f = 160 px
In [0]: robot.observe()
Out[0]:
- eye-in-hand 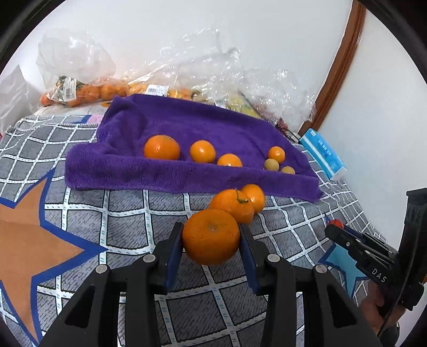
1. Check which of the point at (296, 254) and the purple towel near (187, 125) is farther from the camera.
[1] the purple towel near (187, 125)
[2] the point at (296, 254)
[1] the purple towel near (187, 125)
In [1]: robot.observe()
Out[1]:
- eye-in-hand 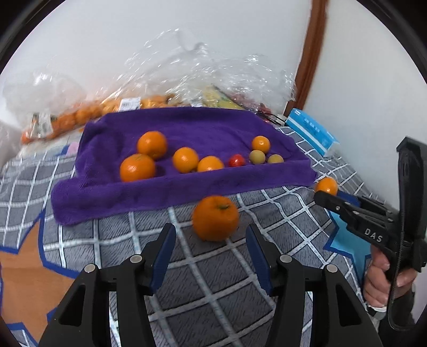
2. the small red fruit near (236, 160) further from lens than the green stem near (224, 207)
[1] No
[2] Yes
[2] Yes
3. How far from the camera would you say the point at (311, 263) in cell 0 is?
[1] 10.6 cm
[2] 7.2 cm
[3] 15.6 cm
[3] 15.6 cm
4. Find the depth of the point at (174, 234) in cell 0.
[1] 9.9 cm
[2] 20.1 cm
[1] 9.9 cm
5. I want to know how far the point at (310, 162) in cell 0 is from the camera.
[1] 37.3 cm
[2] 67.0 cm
[1] 37.3 cm
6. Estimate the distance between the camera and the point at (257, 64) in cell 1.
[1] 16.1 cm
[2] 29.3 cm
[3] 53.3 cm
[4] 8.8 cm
[2] 29.3 cm
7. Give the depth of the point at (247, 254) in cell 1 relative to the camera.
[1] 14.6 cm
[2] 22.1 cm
[1] 14.6 cm
